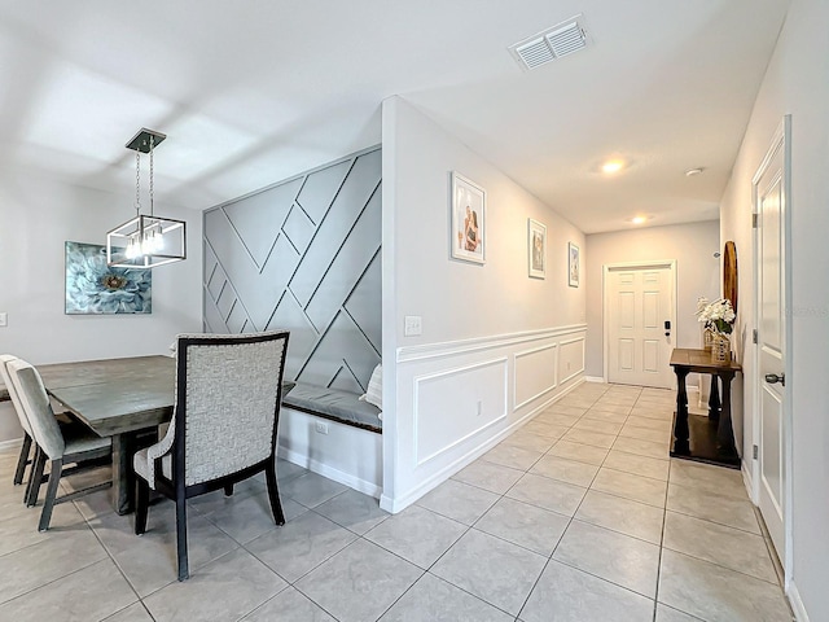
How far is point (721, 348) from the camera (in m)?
3.285
